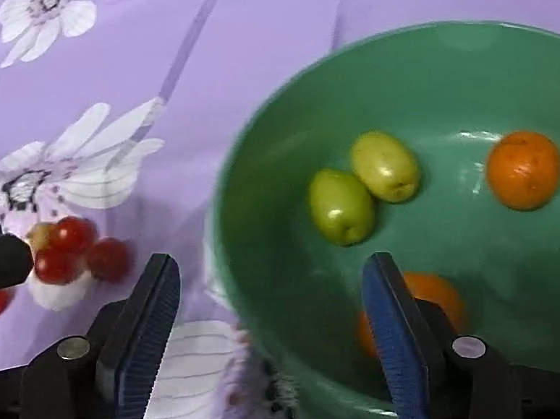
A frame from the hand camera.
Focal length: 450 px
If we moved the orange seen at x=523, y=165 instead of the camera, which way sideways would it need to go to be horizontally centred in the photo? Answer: Left
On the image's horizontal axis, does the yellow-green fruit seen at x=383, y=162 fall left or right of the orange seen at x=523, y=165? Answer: Left
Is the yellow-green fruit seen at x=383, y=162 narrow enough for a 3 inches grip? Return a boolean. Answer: True
